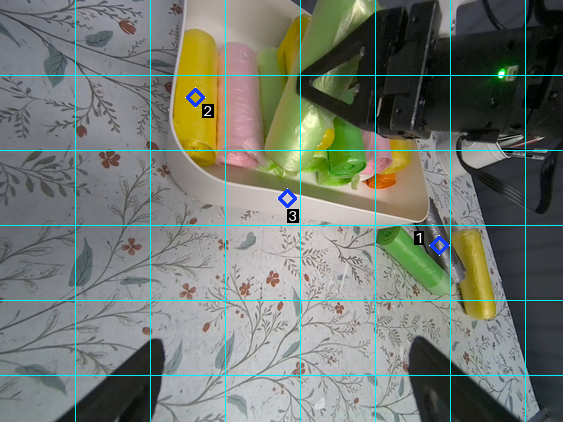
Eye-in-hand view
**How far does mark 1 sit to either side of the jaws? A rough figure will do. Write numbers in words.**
right: eleven inches

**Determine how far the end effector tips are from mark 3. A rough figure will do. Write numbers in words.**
six inches

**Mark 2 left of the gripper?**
yes

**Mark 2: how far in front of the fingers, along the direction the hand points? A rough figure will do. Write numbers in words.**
eight inches

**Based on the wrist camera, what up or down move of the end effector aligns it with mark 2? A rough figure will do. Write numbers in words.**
up: three inches

